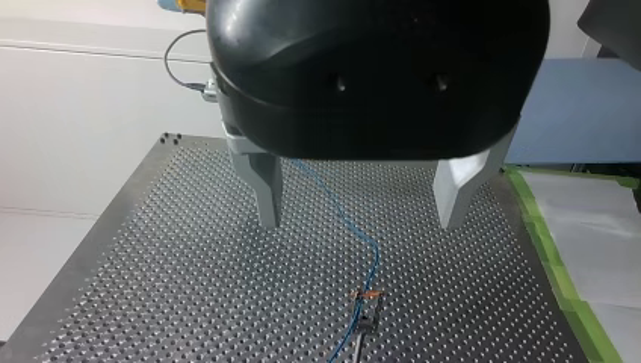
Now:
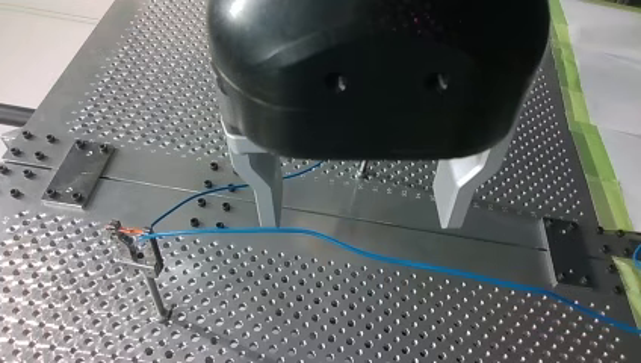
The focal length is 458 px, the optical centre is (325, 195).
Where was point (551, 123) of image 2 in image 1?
[540, 303]
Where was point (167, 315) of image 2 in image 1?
out of view
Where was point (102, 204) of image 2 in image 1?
out of view
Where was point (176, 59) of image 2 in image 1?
[156, 272]
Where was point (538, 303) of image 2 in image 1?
out of view
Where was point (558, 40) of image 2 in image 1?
[529, 214]
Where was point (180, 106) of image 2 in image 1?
[157, 325]
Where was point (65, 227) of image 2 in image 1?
out of view
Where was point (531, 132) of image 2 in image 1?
[522, 316]
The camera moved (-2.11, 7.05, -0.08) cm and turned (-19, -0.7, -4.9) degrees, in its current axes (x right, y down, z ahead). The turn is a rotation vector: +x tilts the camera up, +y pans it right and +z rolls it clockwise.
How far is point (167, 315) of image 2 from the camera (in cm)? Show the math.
Match in image 1: out of view, so can't triangulate
Depth by eye ~ 48.1 cm
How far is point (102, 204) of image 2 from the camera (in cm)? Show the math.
Match in image 1: out of view, so can't triangulate
Depth by eye ~ 55.1 cm
